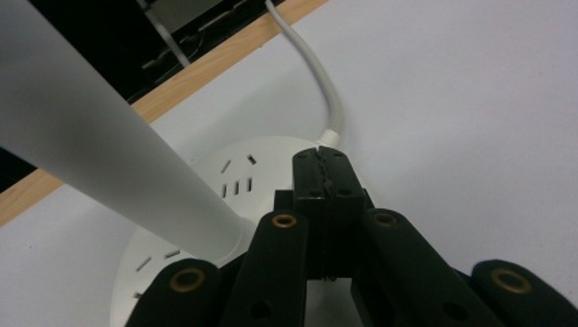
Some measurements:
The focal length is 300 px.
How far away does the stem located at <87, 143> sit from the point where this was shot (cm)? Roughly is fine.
That's 6 centimetres.
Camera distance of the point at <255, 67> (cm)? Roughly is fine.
Its depth is about 25 centimetres.
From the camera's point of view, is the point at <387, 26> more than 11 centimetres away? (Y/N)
Y
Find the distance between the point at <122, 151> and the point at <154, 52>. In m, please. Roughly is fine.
They're about 1.66 metres apart.
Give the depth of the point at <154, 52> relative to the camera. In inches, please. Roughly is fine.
It's 59 inches away.
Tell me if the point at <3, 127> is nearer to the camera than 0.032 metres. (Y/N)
N
